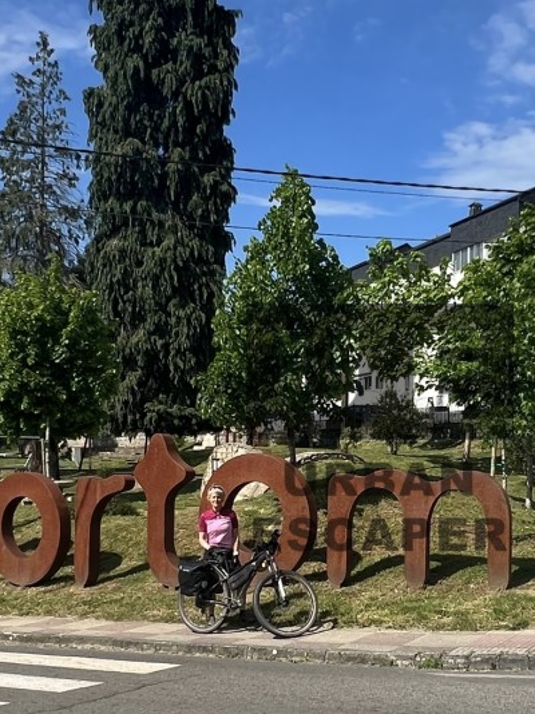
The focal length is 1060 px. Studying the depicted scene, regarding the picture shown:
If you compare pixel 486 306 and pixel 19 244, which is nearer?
pixel 486 306

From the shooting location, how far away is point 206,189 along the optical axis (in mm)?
42094

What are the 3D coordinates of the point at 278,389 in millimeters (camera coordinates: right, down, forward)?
(242, 672, 21403)

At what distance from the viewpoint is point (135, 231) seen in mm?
41616

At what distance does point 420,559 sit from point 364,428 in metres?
30.3

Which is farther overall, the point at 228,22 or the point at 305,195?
the point at 228,22

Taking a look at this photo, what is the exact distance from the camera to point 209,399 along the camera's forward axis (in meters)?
22.6

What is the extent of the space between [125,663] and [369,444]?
25829 millimetres

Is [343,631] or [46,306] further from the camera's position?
[46,306]

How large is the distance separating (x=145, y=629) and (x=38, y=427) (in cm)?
1319

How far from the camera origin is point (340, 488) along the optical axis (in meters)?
14.2

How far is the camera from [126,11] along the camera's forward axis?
4266 centimetres

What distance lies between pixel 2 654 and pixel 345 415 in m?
11.6

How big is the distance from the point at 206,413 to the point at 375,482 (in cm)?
978

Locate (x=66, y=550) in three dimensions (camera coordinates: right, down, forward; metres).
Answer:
(-3.14, 3.04, 16.81)

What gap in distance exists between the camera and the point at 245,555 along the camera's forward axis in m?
12.8

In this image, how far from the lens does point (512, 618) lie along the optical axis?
11776 millimetres

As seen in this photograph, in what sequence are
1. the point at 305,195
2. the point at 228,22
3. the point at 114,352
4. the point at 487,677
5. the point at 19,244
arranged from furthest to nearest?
the point at 19,244, the point at 228,22, the point at 114,352, the point at 305,195, the point at 487,677

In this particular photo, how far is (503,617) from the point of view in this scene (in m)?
11.9

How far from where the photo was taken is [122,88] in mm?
42119

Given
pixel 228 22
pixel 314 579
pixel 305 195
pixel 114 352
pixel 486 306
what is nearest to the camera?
pixel 314 579

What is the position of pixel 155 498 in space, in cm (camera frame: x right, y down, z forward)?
(-162, 207, 1559)

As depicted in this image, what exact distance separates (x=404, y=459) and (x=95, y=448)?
84.4 feet
